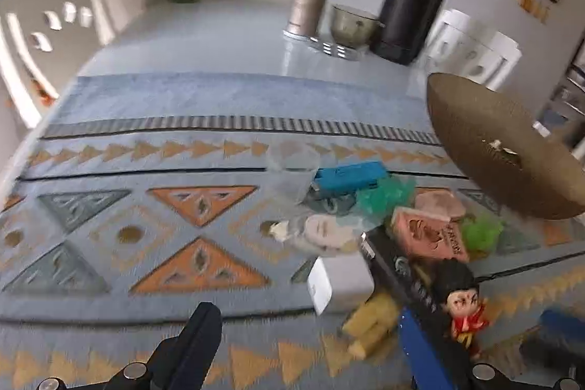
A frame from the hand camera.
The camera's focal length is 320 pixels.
Checking the big round brown ribbed dish against the white block, the one with less depth is the white block.
To fit around the white block, the fingers should spread 3.8 cm.
